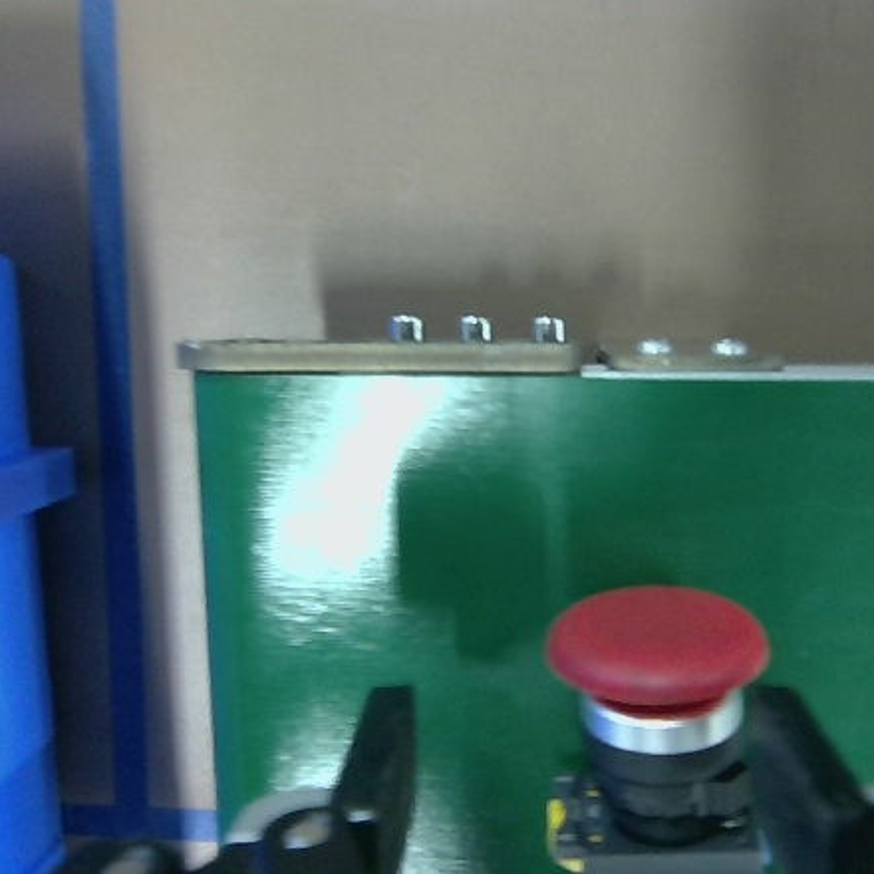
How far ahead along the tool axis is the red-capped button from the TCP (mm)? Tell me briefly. Approx. 9 millimeters.
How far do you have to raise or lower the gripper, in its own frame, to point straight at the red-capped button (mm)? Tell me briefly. Roughly 12 millimeters up.
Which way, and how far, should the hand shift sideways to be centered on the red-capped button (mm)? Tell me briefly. Estimate: 9 millimeters to the right.
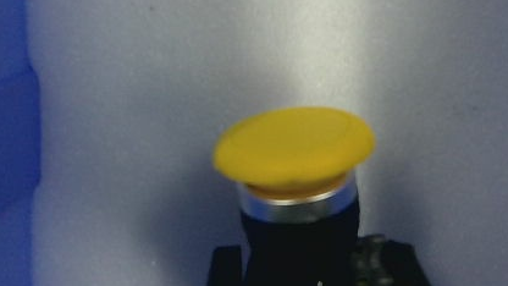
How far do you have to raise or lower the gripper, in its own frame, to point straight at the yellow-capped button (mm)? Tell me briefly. Roughly 41 millimeters up.
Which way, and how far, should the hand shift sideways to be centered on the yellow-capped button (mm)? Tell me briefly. Estimate: 7 millimeters to the left.
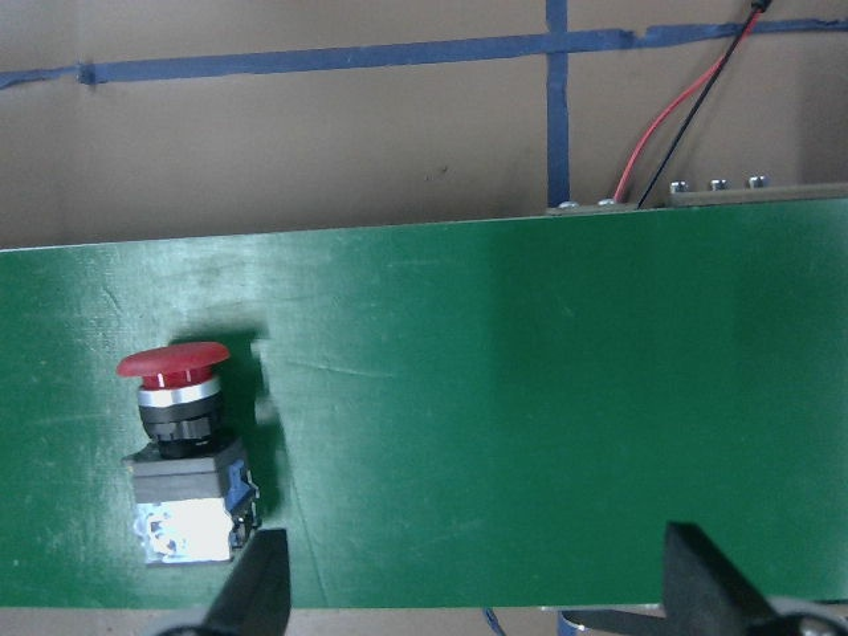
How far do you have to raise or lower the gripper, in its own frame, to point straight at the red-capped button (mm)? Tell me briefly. Roughly 33 millimeters up.
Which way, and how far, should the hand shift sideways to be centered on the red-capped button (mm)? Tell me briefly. Estimate: 104 millimeters to the left.
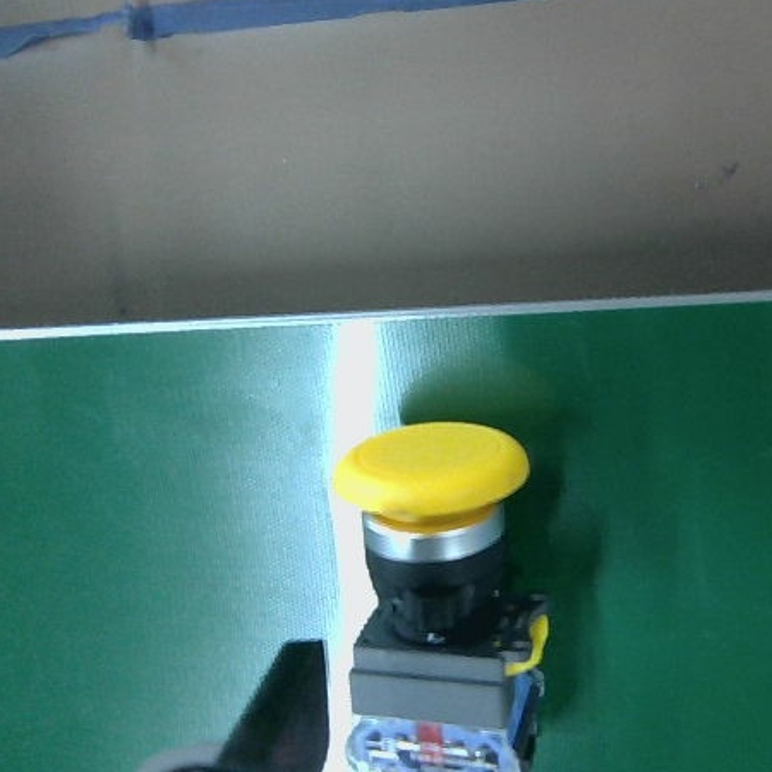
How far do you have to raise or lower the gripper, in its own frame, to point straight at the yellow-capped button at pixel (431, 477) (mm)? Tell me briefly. Roughly 36 millimeters up.
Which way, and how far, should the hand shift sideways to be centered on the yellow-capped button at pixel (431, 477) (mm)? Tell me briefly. Estimate: 26 millimeters to the left.
